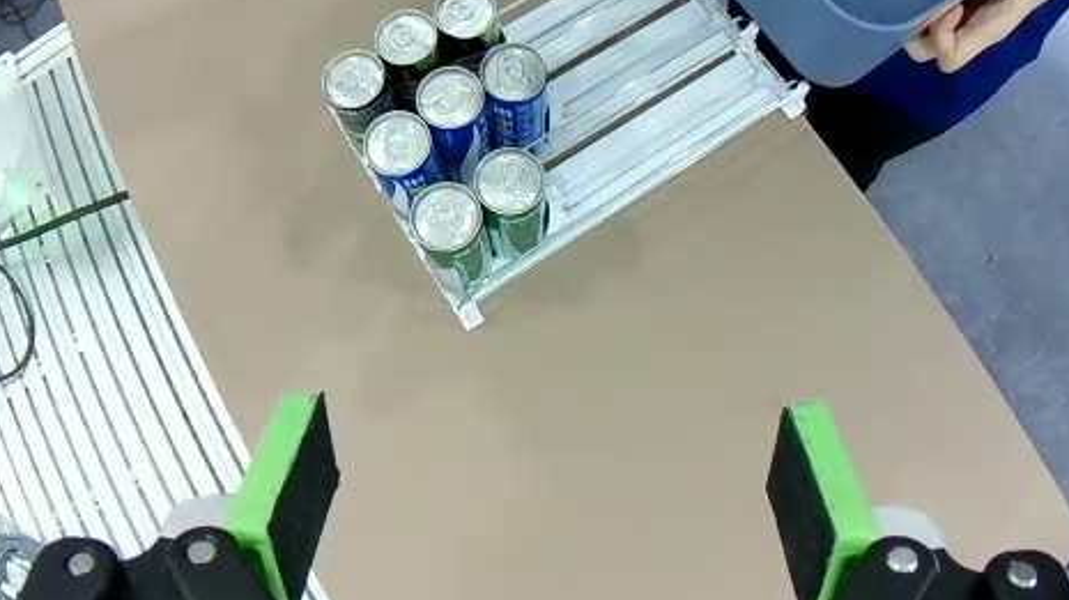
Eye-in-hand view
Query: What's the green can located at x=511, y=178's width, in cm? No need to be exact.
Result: 4 centimeters
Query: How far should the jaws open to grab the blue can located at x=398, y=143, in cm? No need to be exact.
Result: 5 centimeters
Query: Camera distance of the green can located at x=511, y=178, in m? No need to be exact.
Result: 0.60 meters
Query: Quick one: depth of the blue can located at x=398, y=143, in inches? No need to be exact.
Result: 24 inches
